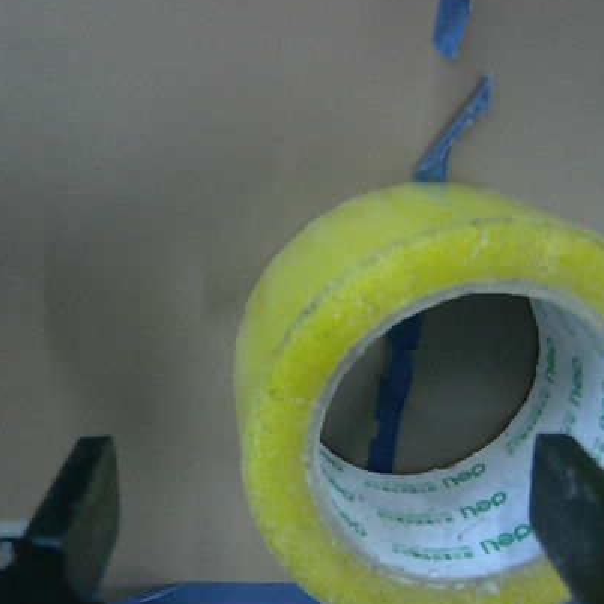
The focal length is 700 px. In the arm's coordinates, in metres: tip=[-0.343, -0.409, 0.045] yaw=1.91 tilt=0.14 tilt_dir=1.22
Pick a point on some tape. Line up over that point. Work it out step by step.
Tape: at (431, 552)
Going straight down, the gripper lands at: (320, 453)
Gap right in the image ≈ 0.032 m
Gap up in the image ≈ -0.040 m
Image right, in the arm's axes = (cos(yaw), sin(yaw)) = (cos(1.91), sin(1.91)) = (-0.333, 0.943)
Image up, in the arm's axes = (-sin(yaw), cos(yaw)) = (-0.943, -0.333)
Move = gap right × image right + gap up × image up = 0.032 × (-0.333, 0.943) + (-0.040) × (-0.943, -0.333) = (0.027, 0.043) m
New position = tip + move = (-0.343, -0.409) + (0.027, 0.043) = (-0.316, -0.366) m
Length of the move = √(0.027² + 0.043²) = 0.051 m
Lined up already (within 0.02 m)? 0.051 ≥ 0.02, so no
